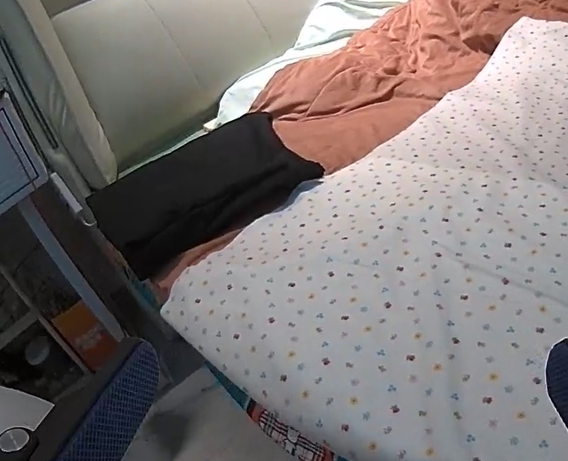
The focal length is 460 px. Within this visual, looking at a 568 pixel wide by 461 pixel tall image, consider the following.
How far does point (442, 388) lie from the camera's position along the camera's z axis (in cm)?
36.6

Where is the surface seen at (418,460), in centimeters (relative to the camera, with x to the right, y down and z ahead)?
(9.6, 17.7, 32.1)

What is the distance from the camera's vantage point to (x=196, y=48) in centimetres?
117.6

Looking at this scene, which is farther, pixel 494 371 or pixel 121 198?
pixel 121 198

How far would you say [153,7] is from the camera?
109.3 cm

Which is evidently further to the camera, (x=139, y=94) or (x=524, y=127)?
(x=139, y=94)

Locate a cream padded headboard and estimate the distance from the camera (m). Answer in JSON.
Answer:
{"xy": [238, 1], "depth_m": 1.218}

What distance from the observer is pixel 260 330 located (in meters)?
0.49

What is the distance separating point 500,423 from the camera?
0.32 metres

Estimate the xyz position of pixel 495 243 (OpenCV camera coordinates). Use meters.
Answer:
(0.227, 0.016, 0.476)

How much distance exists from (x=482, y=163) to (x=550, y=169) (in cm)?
9.5

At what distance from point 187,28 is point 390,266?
0.94 meters

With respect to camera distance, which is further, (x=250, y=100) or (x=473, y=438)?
(x=250, y=100)

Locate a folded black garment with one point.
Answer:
[201, 189]

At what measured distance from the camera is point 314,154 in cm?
78.3

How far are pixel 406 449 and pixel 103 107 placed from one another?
1.02m

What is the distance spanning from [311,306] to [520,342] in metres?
0.22

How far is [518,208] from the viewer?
505 mm

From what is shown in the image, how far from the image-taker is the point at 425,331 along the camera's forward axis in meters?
0.42
